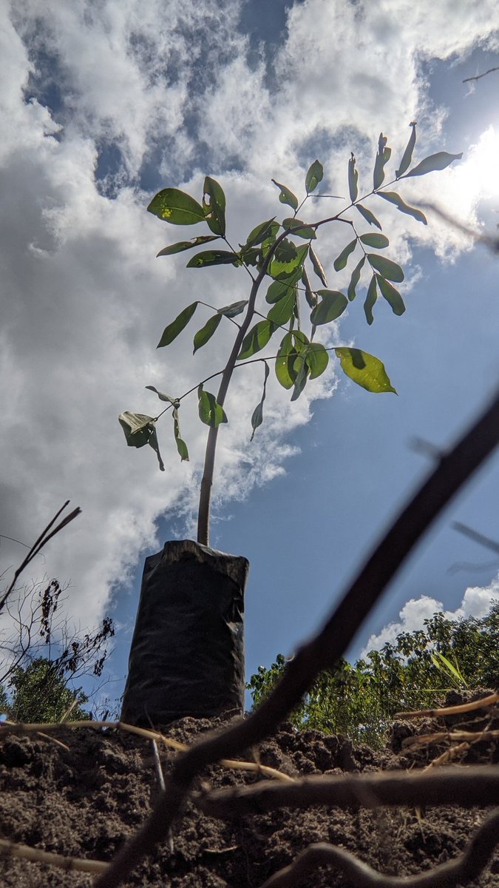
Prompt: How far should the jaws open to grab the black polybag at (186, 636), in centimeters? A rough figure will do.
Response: That'd be about 10 cm.

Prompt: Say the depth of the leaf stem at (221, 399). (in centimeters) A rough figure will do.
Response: I'd say 70 cm.

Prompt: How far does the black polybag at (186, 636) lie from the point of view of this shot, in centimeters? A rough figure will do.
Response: That's 53 cm.

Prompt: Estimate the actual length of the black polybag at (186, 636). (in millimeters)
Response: Roughly 161 mm.

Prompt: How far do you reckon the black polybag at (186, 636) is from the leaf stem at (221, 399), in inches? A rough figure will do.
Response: Somewhere around 11 in.

